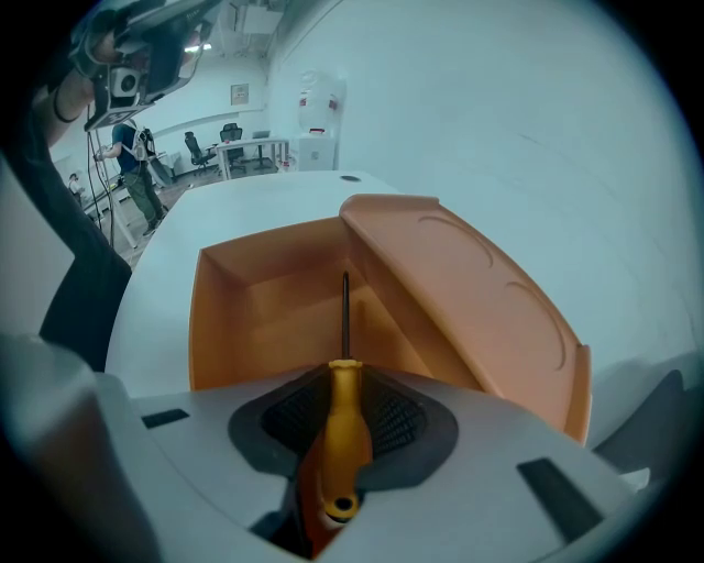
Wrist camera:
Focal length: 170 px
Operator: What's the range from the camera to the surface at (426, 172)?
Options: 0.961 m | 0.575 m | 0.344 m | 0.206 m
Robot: 0.575 m
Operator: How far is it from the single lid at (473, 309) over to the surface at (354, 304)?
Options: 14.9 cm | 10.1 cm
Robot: 10.1 cm
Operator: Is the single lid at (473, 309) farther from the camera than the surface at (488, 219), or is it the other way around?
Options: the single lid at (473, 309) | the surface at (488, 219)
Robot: the surface at (488, 219)
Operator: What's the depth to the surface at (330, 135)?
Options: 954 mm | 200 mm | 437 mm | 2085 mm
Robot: 954 mm
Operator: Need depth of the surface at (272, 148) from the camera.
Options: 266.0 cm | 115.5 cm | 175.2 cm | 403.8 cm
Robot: 266.0 cm
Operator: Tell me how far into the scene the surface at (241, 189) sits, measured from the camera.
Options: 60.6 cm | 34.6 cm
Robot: 34.6 cm
